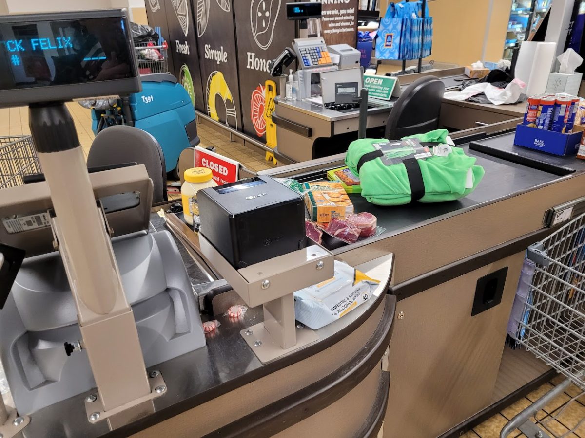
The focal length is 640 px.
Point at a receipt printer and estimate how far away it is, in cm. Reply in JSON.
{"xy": [252, 220], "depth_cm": 115.2}
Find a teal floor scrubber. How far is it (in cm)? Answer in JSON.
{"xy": [153, 115], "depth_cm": 391.7}
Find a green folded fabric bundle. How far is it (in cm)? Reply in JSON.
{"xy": [432, 172], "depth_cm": 159.1}
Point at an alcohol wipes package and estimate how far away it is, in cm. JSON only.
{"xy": [333, 297], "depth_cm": 129.8}
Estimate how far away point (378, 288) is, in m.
1.39
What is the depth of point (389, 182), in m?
1.59
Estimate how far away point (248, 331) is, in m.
1.27
